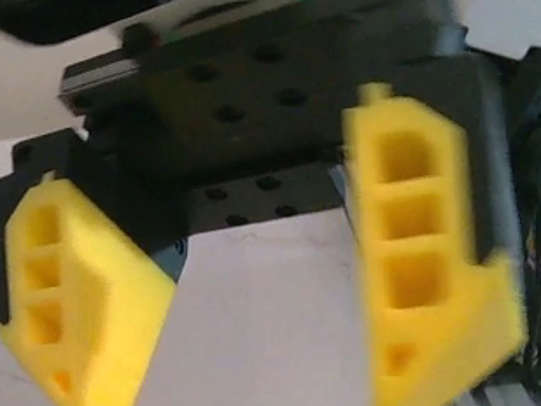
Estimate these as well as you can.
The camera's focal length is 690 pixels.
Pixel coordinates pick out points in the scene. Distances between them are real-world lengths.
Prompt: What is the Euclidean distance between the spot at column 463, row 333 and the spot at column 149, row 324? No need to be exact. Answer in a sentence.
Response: My estimate is 4 inches.

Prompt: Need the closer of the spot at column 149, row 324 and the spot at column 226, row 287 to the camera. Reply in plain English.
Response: The spot at column 149, row 324, by the look of it.

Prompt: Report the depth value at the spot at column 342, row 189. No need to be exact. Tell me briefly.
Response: 8 inches or so.

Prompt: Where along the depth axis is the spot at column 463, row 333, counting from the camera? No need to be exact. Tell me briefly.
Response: 5 inches from the camera.

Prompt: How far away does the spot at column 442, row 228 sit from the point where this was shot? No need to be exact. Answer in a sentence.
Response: The camera is 5 inches from the spot at column 442, row 228.

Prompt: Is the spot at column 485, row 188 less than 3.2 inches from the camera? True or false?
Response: false

